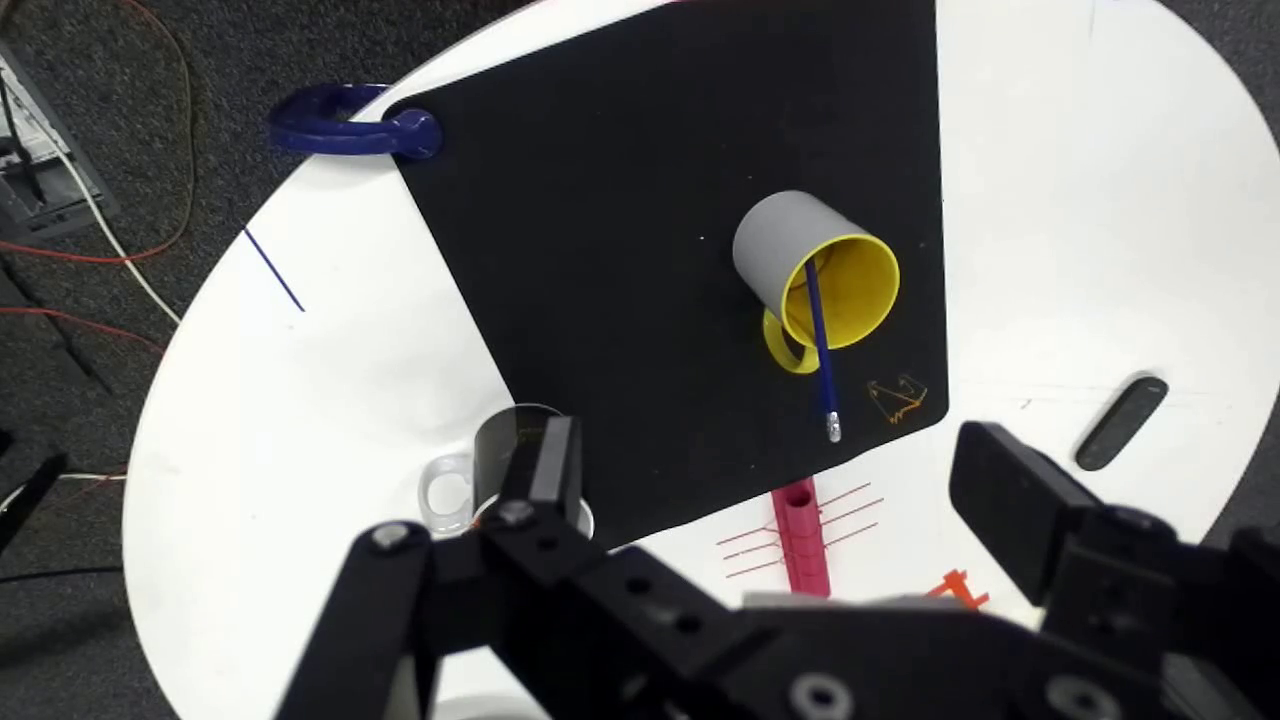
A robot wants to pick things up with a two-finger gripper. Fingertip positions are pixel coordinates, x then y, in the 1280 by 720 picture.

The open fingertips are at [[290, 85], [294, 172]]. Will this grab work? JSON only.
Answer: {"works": true}

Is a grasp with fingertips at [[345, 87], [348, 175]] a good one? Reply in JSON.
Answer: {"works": true}

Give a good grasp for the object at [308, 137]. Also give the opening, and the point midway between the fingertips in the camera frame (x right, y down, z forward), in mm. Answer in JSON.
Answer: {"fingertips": [[354, 101], [358, 163]], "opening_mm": 37, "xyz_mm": [-166, -137, 415]}

